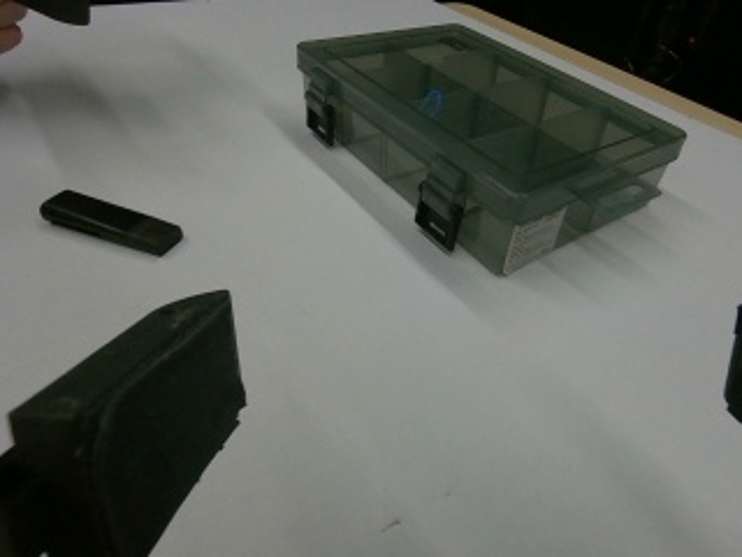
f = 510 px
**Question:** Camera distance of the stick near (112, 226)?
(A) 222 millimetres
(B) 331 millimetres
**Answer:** (A) 222 millimetres

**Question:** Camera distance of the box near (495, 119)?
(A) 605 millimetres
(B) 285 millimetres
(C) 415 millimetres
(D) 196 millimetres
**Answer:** (B) 285 millimetres

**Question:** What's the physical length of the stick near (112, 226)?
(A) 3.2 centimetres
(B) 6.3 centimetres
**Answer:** (B) 6.3 centimetres

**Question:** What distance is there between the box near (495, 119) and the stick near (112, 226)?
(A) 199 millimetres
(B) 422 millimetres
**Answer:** (A) 199 millimetres

